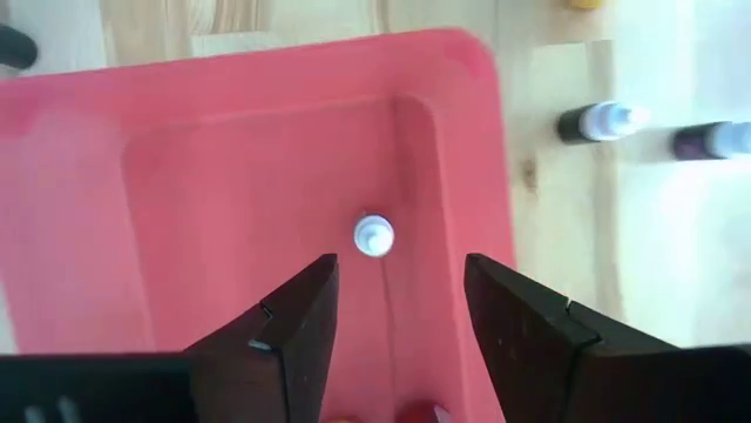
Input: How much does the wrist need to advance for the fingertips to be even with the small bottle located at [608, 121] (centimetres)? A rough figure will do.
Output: 8 centimetres.
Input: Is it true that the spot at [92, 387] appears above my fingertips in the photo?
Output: No.
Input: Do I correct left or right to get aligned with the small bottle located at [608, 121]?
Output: Right.
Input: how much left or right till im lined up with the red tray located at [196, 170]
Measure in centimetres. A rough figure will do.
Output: Left by 10 centimetres.
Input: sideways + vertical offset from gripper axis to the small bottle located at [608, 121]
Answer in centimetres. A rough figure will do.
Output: Right by 9 centimetres / up by 3 centimetres.
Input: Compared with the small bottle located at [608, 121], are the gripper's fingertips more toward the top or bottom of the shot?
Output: Bottom.
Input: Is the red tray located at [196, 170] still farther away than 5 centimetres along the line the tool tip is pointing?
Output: Yes.
